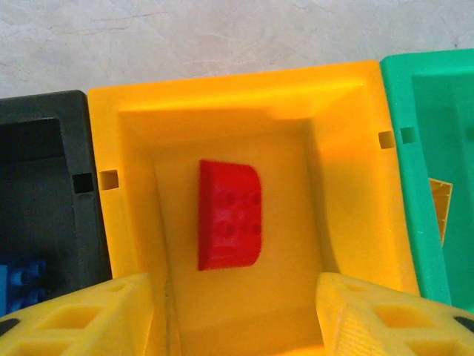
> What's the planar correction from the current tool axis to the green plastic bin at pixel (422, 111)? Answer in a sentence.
The sideways and vertical offset from the gripper's axis to the green plastic bin at pixel (422, 111) is 135 millimetres right and 25 millimetres up.
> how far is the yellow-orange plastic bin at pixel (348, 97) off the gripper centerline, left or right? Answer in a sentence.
Seen from the wrist camera, the yellow-orange plastic bin at pixel (348, 97) is offset from the fingertips by 52 millimetres right.
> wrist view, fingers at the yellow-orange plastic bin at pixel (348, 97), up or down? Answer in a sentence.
In the camera picture, the jaws need to travel toward the yellow-orange plastic bin at pixel (348, 97) by going up.
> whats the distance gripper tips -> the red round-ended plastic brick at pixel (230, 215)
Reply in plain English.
Distance from the fingertips to the red round-ended plastic brick at pixel (230, 215): 54 millimetres.
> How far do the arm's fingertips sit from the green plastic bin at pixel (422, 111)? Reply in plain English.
Distance from the fingertips to the green plastic bin at pixel (422, 111): 195 millimetres.
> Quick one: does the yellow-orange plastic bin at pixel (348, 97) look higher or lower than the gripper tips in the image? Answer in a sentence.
The yellow-orange plastic bin at pixel (348, 97) is higher in the image.
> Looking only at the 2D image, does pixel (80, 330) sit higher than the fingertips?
No.
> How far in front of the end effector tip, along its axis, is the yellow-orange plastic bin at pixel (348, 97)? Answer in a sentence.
The fingertips would draw level with the yellow-orange plastic bin at pixel (348, 97) after a forward move of 66 millimetres.
